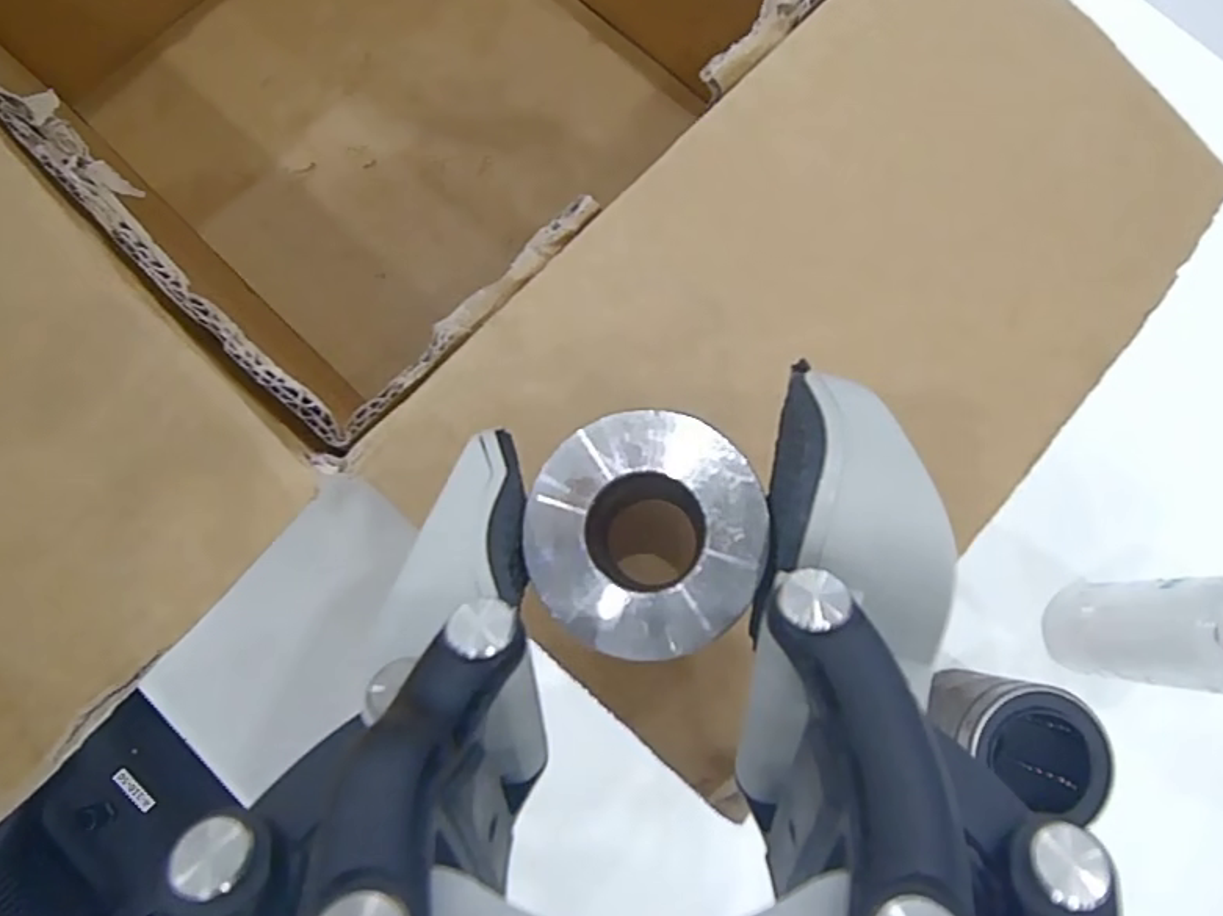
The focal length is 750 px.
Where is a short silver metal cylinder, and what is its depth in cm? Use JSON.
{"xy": [645, 520], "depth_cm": 12.1}
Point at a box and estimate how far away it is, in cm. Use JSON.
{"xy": [229, 72], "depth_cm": 36.0}
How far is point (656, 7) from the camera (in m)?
0.34
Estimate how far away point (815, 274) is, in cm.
18.6
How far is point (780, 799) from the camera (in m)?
0.09
